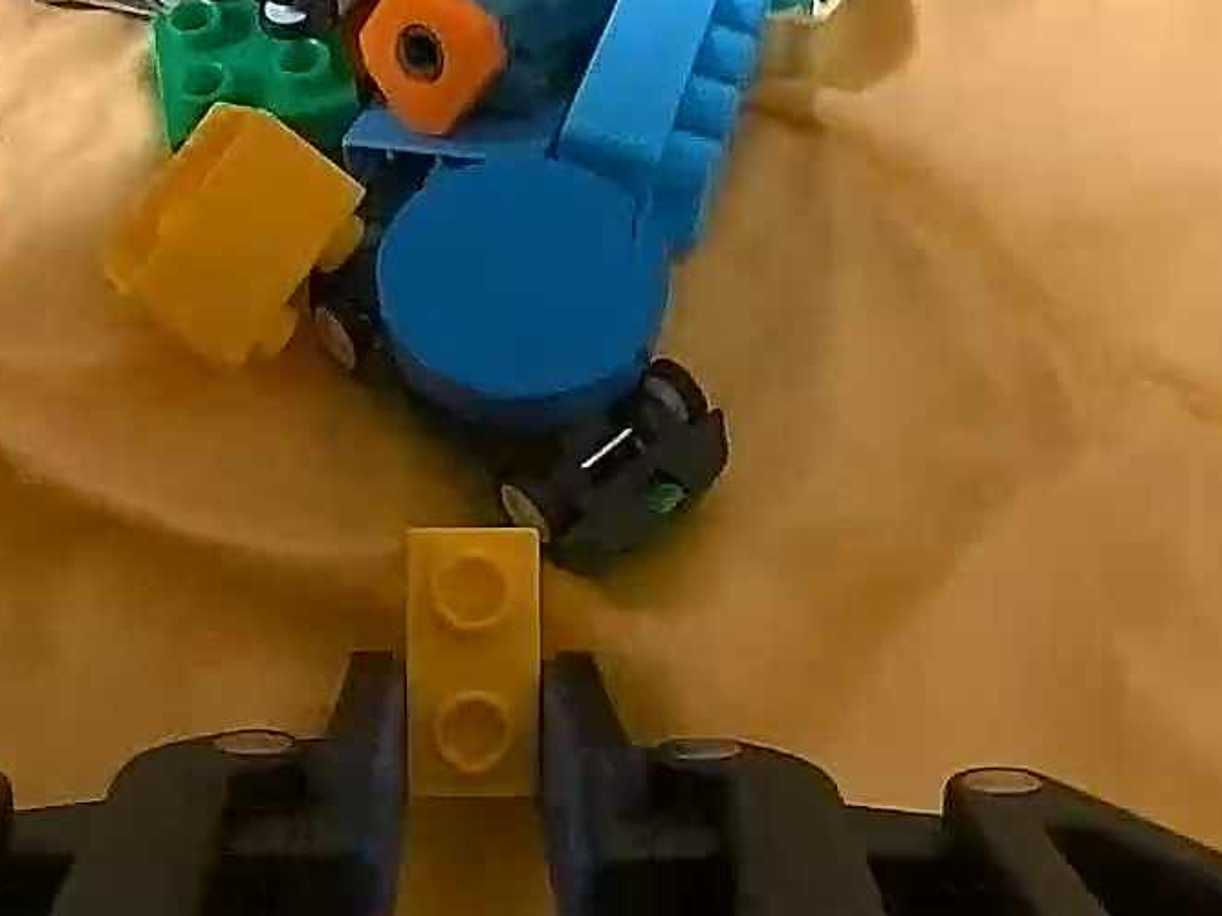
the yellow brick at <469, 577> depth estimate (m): 0.14
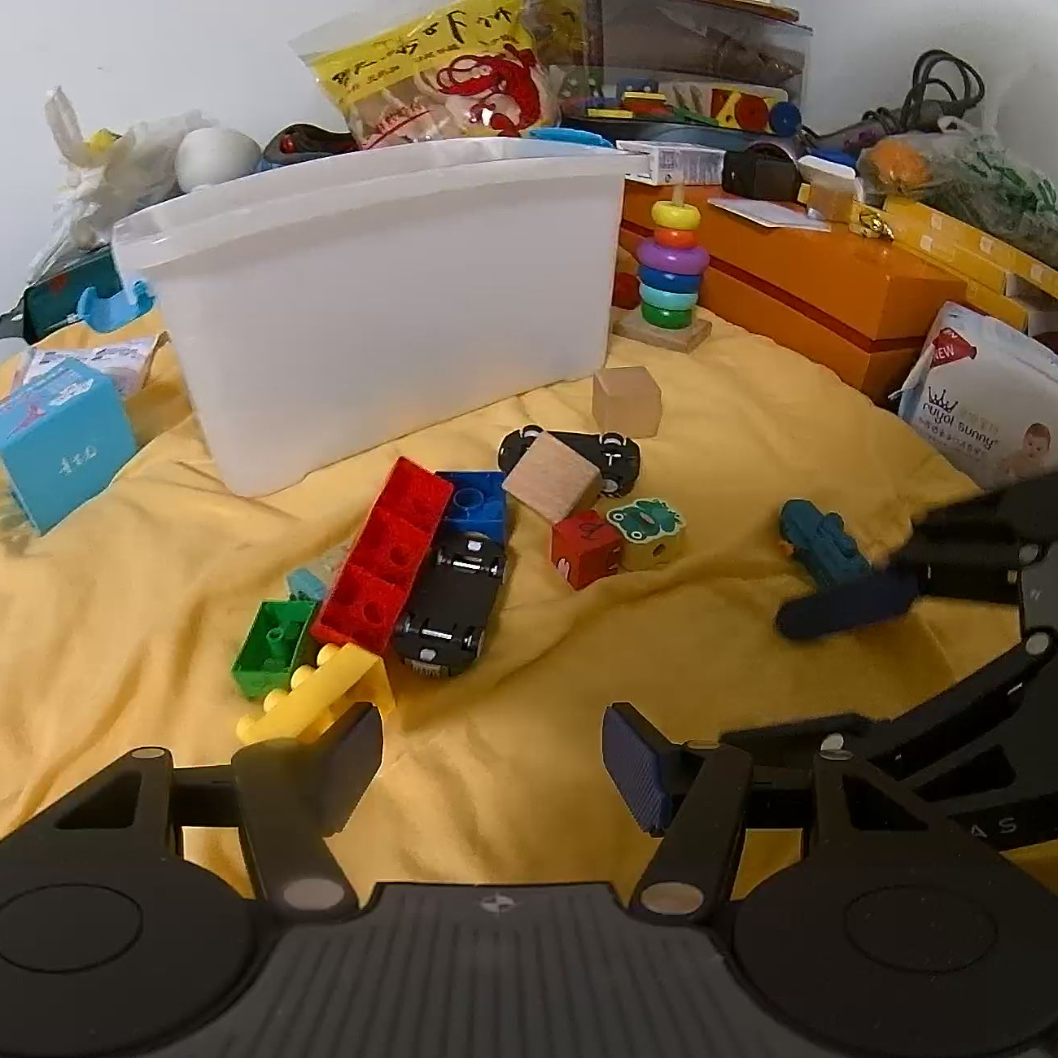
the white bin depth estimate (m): 0.24
